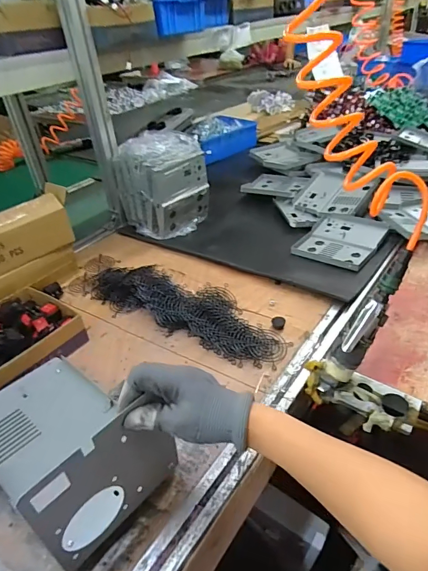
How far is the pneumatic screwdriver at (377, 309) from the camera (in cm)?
53.4
